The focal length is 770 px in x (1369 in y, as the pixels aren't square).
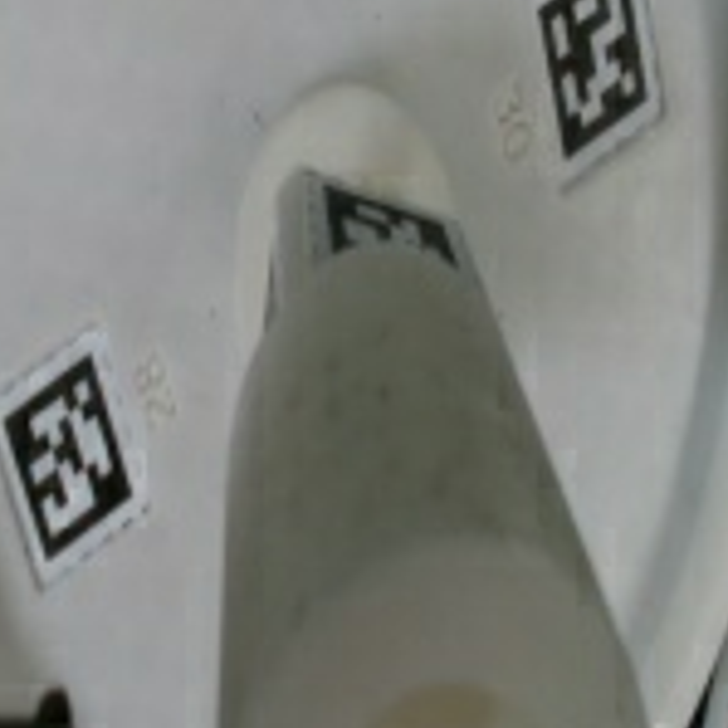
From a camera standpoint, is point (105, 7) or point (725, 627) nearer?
point (105, 7)

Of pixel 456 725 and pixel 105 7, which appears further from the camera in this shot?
pixel 105 7

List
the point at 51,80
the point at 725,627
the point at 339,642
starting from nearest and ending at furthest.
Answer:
the point at 339,642
the point at 51,80
the point at 725,627

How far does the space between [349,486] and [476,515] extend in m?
0.012

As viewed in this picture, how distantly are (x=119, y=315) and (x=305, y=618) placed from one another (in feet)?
0.344

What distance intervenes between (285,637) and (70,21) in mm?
115

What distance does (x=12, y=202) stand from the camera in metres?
0.152

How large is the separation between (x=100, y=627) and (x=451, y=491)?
11.8 cm

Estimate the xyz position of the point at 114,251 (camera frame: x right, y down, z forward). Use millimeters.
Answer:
(-51, -13, 156)

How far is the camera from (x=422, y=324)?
84 mm

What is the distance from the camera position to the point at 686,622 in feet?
0.598

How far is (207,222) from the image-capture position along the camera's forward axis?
16.1cm

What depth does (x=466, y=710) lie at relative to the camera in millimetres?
69

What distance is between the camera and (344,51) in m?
0.165

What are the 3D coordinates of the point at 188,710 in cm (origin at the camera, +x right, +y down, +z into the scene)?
(-3.9, 4.4, 17.3)

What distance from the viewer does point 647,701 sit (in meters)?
0.181

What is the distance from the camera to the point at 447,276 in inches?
3.73

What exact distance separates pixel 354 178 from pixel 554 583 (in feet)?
0.323

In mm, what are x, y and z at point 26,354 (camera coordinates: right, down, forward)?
(-68, -1, 154)

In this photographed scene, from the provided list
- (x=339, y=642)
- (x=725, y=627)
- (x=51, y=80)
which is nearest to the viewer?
(x=339, y=642)

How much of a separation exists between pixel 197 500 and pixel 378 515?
10.7 cm

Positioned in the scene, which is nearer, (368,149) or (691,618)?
(368,149)

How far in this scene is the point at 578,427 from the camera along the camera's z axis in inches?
7.23
